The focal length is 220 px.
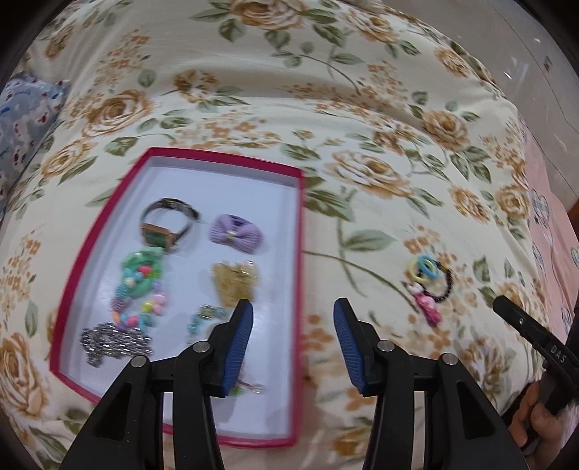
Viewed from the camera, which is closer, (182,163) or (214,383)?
(214,383)

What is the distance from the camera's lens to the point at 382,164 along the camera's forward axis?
1.208ft

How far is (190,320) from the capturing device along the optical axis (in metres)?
0.17

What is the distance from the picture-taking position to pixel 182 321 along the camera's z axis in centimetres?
16.6

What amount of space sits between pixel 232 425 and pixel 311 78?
596 millimetres

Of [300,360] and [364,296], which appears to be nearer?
[300,360]

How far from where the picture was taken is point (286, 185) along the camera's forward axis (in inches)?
11.24

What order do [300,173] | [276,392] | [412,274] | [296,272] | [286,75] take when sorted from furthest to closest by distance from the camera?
[286,75] > [300,173] > [412,274] > [296,272] > [276,392]

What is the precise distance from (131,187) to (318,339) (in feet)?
0.89

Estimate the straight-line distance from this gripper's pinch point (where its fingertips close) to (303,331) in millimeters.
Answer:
68

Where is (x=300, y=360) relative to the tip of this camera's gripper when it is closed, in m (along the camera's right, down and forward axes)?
(0.006, 0.051, 0.022)

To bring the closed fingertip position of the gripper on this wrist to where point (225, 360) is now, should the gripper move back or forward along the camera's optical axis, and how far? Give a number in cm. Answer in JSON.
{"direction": "back", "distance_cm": 6.0}

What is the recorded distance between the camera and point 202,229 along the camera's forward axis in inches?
8.68

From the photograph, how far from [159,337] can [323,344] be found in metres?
0.14

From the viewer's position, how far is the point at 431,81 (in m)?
0.41

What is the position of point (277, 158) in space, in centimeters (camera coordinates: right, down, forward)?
(-2.3, -13.5, 31.9)

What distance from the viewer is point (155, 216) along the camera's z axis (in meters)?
0.21

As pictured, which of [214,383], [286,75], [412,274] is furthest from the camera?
[286,75]

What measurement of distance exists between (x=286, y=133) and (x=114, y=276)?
0.35 meters

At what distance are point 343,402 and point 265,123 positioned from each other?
0.43 metres

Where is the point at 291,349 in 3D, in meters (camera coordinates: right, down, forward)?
(-0.002, 0.085, 0.174)

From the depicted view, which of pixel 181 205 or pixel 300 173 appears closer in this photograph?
pixel 181 205

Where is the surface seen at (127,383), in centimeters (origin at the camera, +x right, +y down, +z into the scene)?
(-5.7, 4.6, 4.9)

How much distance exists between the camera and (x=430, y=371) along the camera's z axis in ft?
0.21

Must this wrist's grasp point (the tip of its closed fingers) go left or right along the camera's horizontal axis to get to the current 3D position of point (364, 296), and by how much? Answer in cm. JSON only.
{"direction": "right", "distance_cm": 7.3}

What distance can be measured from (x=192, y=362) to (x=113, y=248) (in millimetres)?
196

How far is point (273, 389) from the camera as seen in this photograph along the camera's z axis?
0.500ft
